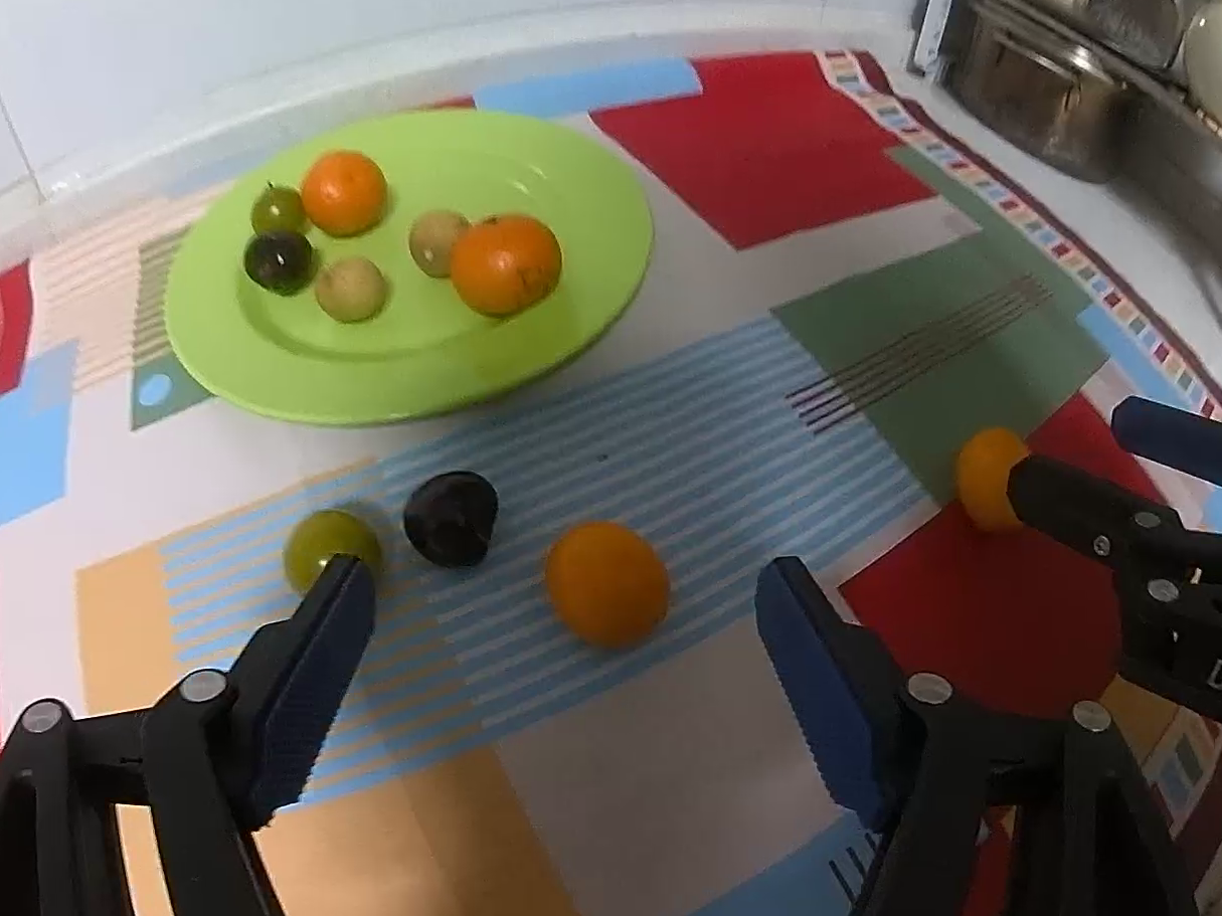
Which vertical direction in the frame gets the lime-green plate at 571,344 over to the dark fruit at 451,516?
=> down
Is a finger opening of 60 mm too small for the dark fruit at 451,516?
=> no
